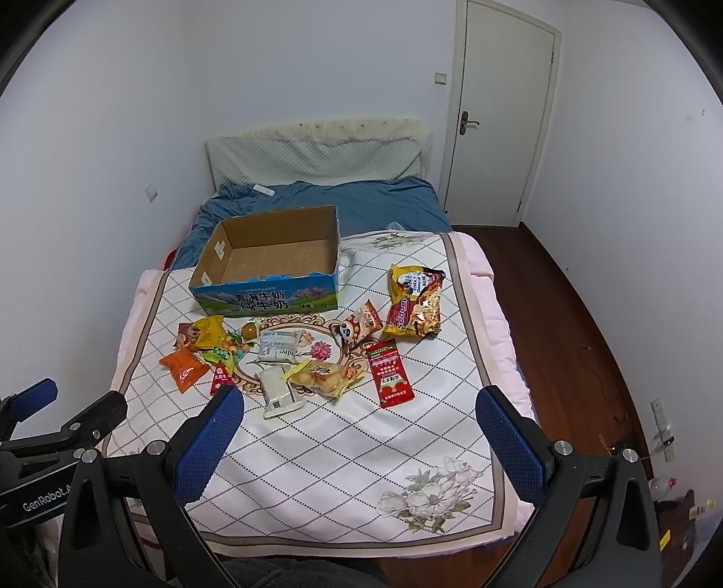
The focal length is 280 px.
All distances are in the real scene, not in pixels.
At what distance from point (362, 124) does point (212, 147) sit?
1.024 m

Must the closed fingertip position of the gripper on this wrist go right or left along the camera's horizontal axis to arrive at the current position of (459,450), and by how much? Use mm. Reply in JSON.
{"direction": "right", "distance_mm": 184}

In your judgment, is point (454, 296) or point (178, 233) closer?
point (454, 296)

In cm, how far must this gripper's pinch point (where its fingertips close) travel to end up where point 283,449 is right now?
38.7

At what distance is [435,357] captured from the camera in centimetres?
53.6

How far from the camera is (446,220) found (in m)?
1.436

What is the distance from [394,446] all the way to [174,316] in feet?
1.926

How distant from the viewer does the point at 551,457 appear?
0.202ft

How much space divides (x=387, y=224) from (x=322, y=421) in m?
1.141

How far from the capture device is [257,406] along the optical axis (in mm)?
467

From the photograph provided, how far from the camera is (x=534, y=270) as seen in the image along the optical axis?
6.235ft

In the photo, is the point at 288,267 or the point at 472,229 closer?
the point at 288,267

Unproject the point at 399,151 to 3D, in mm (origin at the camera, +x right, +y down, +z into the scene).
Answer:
(279, -1038, 1639)

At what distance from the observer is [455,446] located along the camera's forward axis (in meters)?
0.442

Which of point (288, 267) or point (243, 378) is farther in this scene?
point (288, 267)

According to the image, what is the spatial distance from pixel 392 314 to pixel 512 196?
7.193ft

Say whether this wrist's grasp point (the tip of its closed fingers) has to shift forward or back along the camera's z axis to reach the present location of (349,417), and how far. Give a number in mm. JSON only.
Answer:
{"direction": "forward", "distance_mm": 343}

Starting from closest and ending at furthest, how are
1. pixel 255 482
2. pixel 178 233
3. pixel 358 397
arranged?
pixel 255 482 → pixel 358 397 → pixel 178 233

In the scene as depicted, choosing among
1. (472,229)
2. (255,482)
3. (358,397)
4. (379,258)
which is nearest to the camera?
(255,482)

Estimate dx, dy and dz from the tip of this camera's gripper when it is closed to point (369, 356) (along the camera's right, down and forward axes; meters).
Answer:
(0.022, 0.061, 0.417)

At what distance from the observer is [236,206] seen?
155.6 cm

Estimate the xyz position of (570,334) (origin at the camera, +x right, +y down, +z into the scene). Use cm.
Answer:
(147.9, 18.8, 152.3)

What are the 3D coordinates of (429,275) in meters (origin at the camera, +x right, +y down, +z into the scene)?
(0.155, -0.069, 0.588)

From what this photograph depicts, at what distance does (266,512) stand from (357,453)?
197 millimetres

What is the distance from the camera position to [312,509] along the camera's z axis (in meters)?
0.373

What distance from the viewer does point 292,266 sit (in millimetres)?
697

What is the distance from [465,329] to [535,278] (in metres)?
1.743
